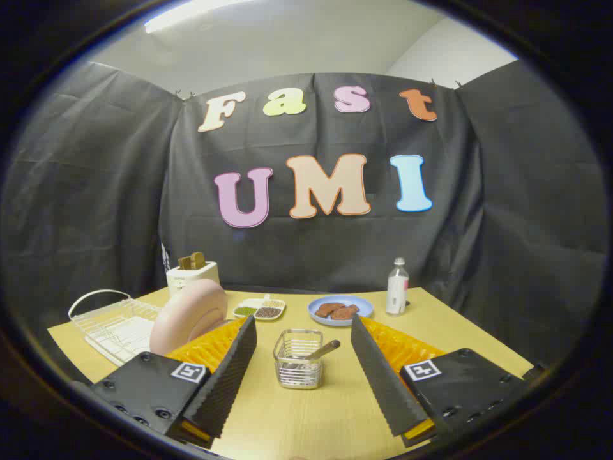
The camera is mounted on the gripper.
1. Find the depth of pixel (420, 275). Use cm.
81.0 cm.
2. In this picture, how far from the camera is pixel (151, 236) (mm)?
865 mm.
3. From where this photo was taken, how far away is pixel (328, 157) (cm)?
91.8 cm.
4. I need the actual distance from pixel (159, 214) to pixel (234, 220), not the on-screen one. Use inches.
17.7 in.
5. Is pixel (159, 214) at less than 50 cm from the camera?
No.
